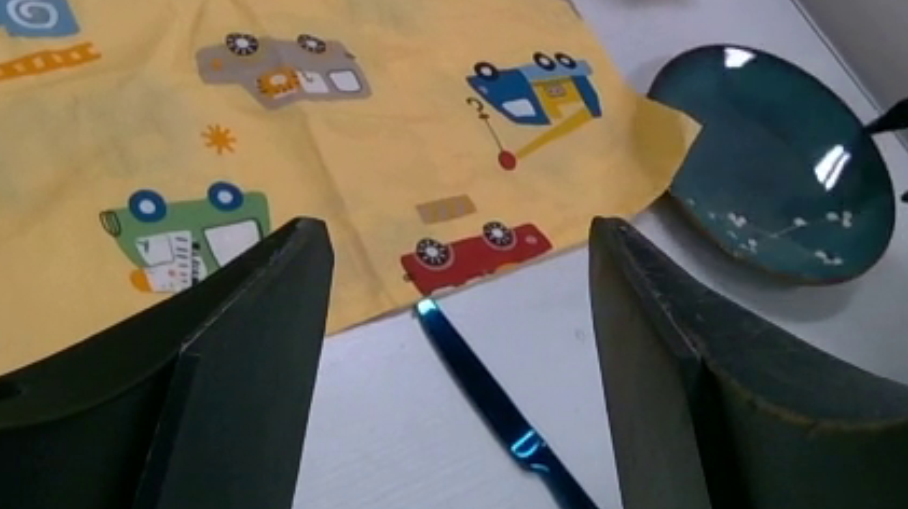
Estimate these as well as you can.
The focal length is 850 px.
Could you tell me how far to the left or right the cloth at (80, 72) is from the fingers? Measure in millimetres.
214 mm to the left

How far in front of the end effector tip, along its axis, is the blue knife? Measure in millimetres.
104 mm

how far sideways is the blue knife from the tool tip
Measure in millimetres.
1 mm to the right

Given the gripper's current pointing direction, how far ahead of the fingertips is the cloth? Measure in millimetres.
235 mm

